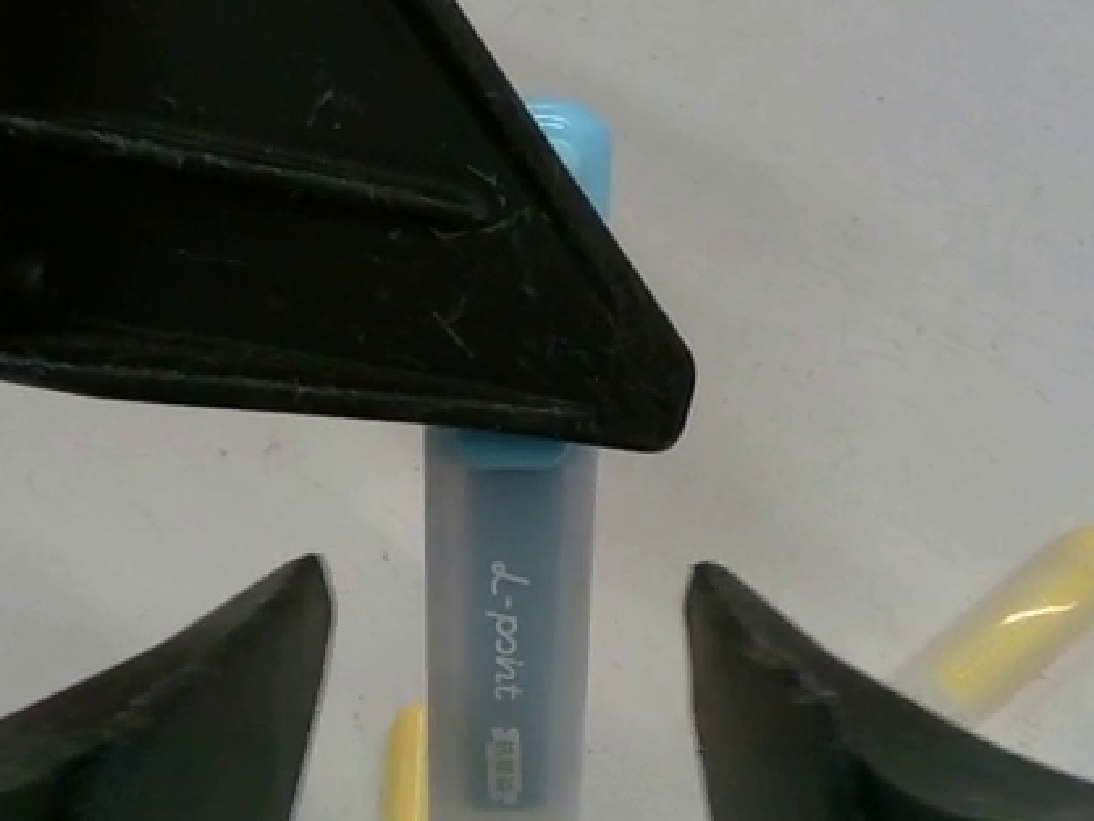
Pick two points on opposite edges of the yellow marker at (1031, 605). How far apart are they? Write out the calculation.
Actual span ≈ 2.5 cm
Edges: (1008, 578), (1067, 648)
Span in the image = sqrt((1067 - 1008)^2 + (648 - 578)^2) = 92 px
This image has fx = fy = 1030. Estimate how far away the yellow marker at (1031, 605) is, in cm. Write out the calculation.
Distance = focal length * actual span / span in the image = 1030 * 2.5 / 92 = 28.0 cm
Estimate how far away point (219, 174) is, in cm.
10.1
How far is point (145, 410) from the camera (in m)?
0.400
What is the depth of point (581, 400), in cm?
12.0
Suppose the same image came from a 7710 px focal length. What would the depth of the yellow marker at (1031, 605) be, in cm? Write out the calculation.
Distance = focal length * actual span / span in the image = 7710 * 2.5 / 92 = 209.5 cm
